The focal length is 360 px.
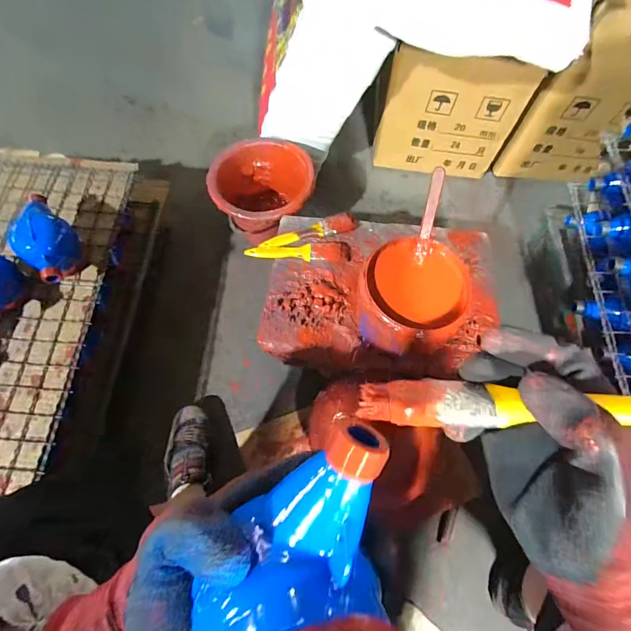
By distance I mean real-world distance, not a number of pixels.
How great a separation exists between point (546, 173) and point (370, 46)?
602mm

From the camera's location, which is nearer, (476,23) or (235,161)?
(476,23)

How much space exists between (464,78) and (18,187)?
34.58 inches

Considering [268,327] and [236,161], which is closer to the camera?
[268,327]

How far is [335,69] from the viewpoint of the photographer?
67.3 cm

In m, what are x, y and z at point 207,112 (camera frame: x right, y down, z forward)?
(-0.313, -0.588, 1.048)

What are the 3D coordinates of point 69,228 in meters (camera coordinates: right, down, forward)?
(-0.391, -0.138, 0.575)

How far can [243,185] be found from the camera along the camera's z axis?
2.700 ft

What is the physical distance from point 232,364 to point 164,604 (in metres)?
0.580

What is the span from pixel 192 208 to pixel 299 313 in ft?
1.594

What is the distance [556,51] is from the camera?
545mm

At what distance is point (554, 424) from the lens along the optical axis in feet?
0.541

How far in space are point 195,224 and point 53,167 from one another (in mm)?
298

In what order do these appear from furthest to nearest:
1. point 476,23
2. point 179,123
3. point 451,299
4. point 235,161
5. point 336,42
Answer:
1. point 179,123
2. point 235,161
3. point 336,42
4. point 476,23
5. point 451,299

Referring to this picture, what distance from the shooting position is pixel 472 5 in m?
0.542

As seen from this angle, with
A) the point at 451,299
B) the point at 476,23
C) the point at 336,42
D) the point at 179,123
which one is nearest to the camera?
the point at 451,299

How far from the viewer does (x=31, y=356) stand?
0.540 metres

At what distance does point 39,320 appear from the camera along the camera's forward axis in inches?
22.11

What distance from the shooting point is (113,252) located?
641mm

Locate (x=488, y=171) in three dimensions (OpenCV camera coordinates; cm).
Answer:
(44.8, -37.4, 93.7)

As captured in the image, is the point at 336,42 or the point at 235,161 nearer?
the point at 336,42

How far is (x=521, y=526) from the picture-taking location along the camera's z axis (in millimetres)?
203

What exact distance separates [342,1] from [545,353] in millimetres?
625
